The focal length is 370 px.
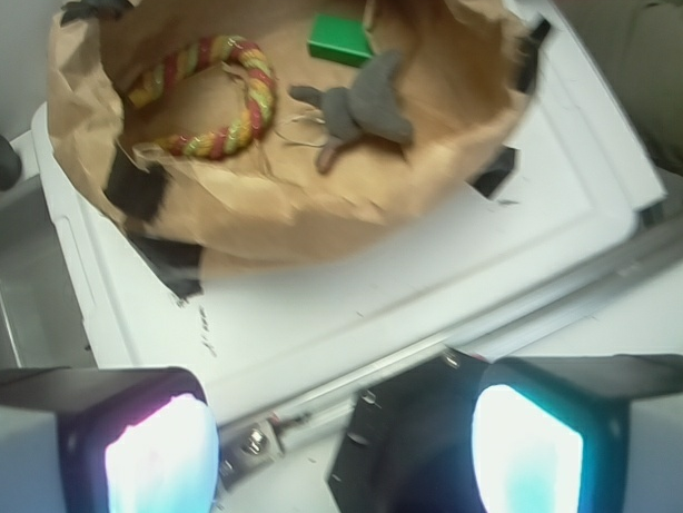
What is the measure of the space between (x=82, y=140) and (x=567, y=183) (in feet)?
1.004

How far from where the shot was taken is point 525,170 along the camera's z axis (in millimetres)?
270

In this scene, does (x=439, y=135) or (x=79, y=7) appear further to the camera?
(x=439, y=135)

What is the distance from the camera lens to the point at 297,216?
140 mm

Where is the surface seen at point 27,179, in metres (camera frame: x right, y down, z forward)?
(-0.269, -0.066, 0.287)

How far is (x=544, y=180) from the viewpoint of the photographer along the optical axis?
26.9cm

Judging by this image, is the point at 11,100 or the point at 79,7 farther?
the point at 11,100

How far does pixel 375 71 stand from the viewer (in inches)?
9.19

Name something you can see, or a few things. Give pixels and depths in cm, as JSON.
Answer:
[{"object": "paper bag", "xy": [269, 224], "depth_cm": 14.4}, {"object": "gray animal", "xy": [364, 101], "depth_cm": 23.6}]

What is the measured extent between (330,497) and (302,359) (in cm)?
9.6

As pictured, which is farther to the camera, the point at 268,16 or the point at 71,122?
the point at 268,16

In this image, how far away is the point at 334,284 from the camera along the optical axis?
26.1 centimetres

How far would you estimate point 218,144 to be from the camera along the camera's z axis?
0.257 metres

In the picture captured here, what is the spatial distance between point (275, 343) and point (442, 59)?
24.7 centimetres

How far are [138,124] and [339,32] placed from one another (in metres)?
0.167

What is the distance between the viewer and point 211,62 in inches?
10.79

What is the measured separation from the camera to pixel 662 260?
0.847 feet

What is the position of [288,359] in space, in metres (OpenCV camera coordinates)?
(-0.037, 0.073, 0.255)
